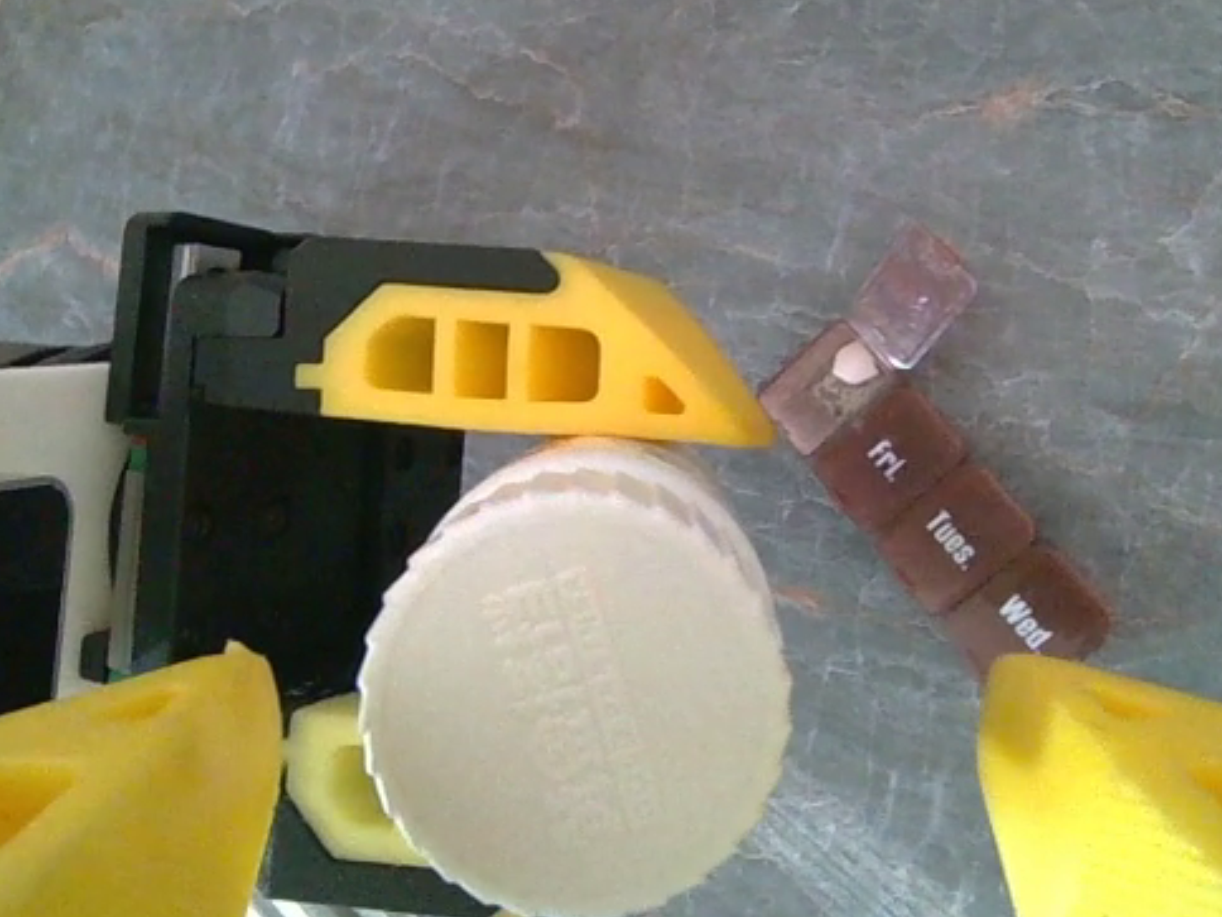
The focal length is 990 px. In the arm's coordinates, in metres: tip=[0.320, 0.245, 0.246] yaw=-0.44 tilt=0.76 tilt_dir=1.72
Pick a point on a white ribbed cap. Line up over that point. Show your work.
White ribbed cap: pixel (574, 680)
Going straight down, the gripper lands at: (630, 701)
Error right in the image ≈ -0.004 m
Error up in the image ≈ 0.003 m
Image right, in the arm's axes = (cos(yaw), sin(yaw)) = (cos(-0.44), sin(-0.44)) = (0.905, -0.426)
Image up, in the arm's axes = (-sin(yaw), cos(yaw)) = (0.426, 0.905)
Move = error right · image right + error up · image up = -0.004 · (0.905, -0.426) + 0.003 · (0.426, 0.905) = (-0.002, 0.004) m
Goal = tip + move = (0.320, 0.245) + (-0.002, 0.004) = (0.318, 0.249) m
Distance to move = √((-0.002)² + 0.004²) = 0.004 m
Lined up before the move (within 0.02 m)? 0.004 < 0.02, so yes
